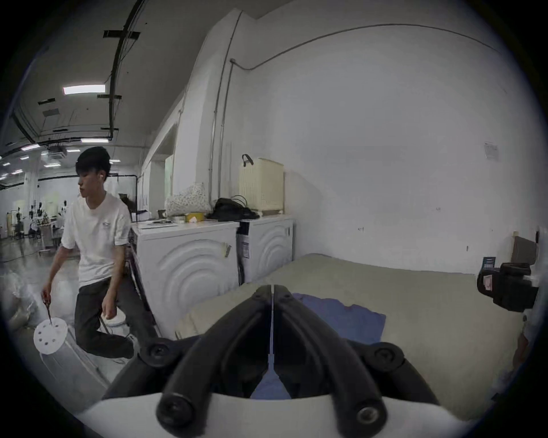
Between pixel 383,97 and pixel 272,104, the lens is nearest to pixel 383,97.
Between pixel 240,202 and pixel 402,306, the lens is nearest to pixel 402,306.
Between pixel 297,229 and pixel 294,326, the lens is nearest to pixel 294,326.
